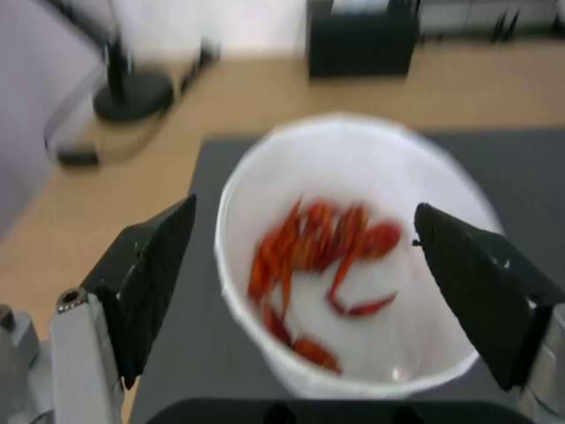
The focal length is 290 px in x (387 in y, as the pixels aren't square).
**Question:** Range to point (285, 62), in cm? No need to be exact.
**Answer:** Around 64 cm

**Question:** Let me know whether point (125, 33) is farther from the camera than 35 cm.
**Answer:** Yes

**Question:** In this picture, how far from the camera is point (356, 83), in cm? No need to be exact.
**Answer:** Around 57 cm

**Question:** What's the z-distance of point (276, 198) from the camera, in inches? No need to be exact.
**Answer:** Around 13 in

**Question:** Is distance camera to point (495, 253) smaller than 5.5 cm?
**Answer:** No

